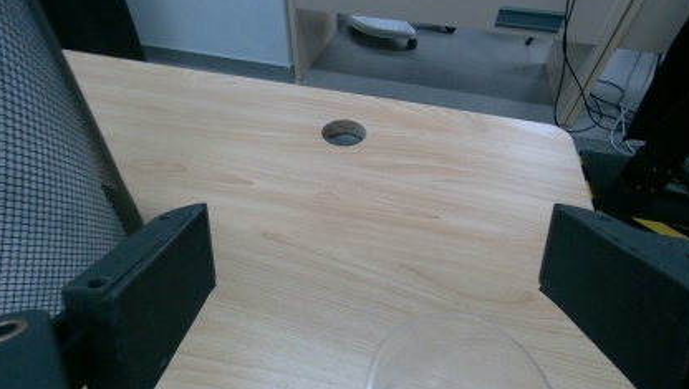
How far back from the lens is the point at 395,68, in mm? Somewhere near 1770 mm.
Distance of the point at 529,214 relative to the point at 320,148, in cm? They're about 21.2 cm apart.
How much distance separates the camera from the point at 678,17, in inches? Roughly 44.7 in.
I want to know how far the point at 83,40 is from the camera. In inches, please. 53.0 in from the camera.
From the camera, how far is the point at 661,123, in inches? The point at 661,123 sits about 41.1 in away.
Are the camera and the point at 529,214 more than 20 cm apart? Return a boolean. True
